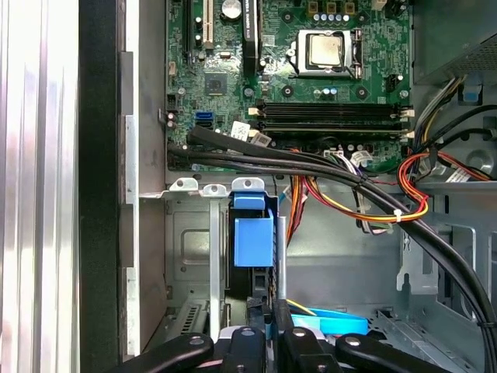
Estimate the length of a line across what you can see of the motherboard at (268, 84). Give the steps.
True size ≈ 24.7 cm
Edges: (166, 84), (409, 84)
Apparent size = 409 − 166 = 243 px
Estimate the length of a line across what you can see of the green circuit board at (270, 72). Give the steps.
True size ≈ 24.6 cm
Edges: (166, 72), (408, 72)
Apparent size = 408 − 166 = 242 px
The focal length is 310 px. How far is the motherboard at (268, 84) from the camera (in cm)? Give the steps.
Depth = focal length × true size / apparent size = 310 × 24.7 / 243 = 31.5 cm
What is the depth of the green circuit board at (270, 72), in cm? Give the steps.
Depth = focal length × true size / apparent size = 310 × 24.6 / 242 = 31.5 cm
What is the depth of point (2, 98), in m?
0.316
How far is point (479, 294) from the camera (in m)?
0.197
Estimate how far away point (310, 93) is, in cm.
30.8
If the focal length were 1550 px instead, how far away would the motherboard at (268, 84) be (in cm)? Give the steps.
Depth = focal length × true size / apparent size = 1550 × 24.7 / 243 = 157.6 cm
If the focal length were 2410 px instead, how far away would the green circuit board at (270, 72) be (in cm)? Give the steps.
Depth = focal length × true size / apparent size = 2410 × 24.6 / 242 = 245.0 cm
